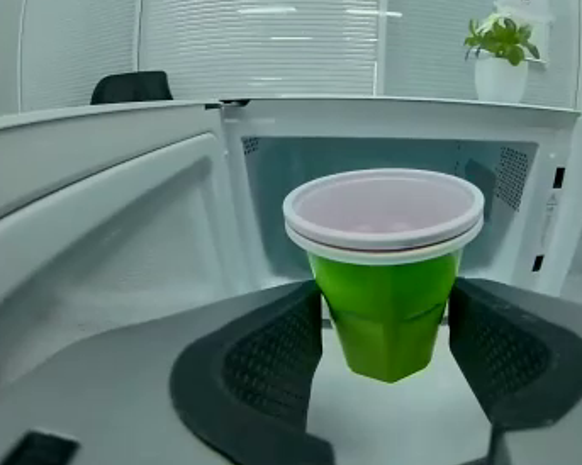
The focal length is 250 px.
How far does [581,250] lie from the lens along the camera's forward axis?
0.162 metres

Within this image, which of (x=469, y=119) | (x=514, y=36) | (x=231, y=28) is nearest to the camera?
(x=469, y=119)

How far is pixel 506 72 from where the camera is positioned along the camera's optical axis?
8.74 inches

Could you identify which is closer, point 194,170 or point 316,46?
point 194,170

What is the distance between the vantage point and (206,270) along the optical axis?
24.3 centimetres

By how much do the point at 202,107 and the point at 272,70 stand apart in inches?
39.02

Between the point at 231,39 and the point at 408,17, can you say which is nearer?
the point at 408,17

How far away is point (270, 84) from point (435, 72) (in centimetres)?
73.3

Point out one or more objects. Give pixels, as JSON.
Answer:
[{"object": "cup", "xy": [387, 306]}]

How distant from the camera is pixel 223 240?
0.854 ft

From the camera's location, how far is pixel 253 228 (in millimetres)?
297

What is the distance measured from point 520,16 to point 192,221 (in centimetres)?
147.7

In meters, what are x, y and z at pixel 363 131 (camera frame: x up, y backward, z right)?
(0.085, -0.200, 0.059)

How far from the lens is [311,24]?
0.849 meters

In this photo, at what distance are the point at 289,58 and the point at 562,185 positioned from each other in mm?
1081

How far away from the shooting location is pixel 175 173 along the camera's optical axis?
0.161 metres

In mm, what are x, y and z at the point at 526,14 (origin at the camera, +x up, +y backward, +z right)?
(982, -548, 1032)

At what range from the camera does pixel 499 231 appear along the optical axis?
0.247m
